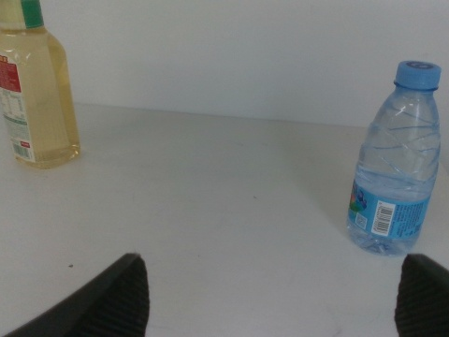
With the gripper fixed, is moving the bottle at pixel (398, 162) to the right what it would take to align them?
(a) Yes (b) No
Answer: b
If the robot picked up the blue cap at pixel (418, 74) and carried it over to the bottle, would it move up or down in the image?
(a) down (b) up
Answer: a
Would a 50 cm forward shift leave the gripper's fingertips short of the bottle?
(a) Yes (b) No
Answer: b
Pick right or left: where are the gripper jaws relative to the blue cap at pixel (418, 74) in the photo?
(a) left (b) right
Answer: a
